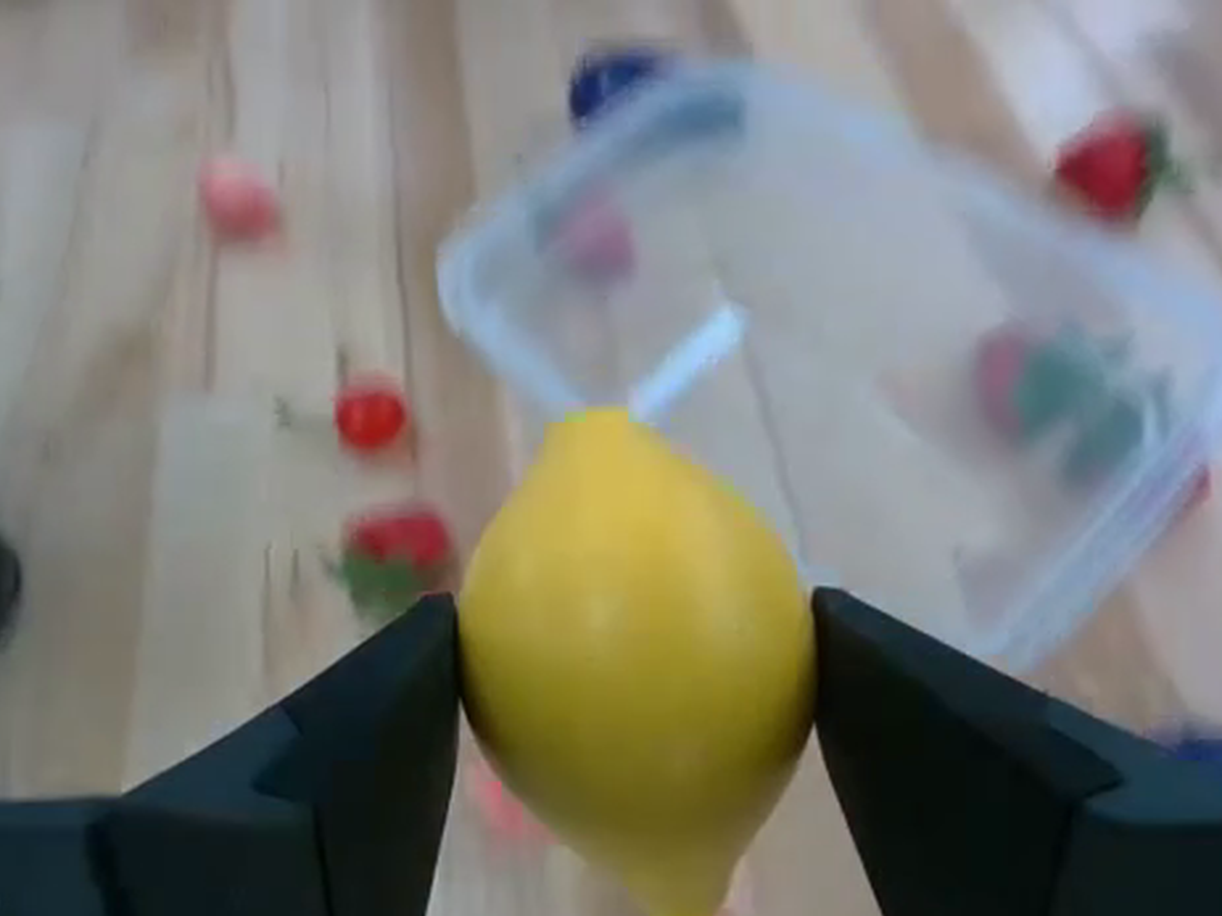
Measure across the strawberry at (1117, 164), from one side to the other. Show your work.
True size ≈ 3.4 cm
Edges: (1090, 127), (1146, 204)
Apparent size = √((1146 − 1090)² + (204 − 127)²) = 95 px
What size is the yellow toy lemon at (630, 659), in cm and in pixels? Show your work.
True size ≈ 4.3 cm
Edges: (471, 558), (794, 764)
Apparent size = √((794 − 471)² + (764 − 558)²) = 383 px
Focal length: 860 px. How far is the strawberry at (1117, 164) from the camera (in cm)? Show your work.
Distance from the camera = focal length × true size ÷ apparent size = 860 × 3.4 ÷ 95 = 30.8 cm
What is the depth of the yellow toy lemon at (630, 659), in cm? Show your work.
Distance from the camera = focal length × true size ÷ apparent size = 860 × 4.3 ÷ 383 = 9.7 cm
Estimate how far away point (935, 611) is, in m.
0.255
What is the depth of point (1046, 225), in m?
0.215
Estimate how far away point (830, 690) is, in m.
0.098
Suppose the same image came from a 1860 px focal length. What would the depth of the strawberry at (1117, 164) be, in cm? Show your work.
Distance from the camera = focal length × true size ÷ apparent size = 1860 × 3.4 ÷ 95 = 66.6 cm
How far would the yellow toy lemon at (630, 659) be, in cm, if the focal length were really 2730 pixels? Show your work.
Distance from the camera = focal length × true size ÷ apparent size = 2730 × 4.3 ÷ 383 = 30.7 cm
